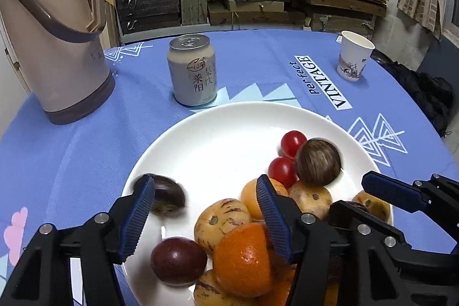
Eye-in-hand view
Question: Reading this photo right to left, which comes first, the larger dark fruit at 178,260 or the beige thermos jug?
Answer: the larger dark fruit

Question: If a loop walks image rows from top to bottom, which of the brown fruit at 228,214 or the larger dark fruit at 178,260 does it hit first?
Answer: the brown fruit

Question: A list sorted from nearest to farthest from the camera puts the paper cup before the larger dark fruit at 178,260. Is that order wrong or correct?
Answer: wrong

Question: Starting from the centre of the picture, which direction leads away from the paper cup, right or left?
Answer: left

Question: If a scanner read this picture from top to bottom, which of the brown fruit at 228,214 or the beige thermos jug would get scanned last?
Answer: the brown fruit

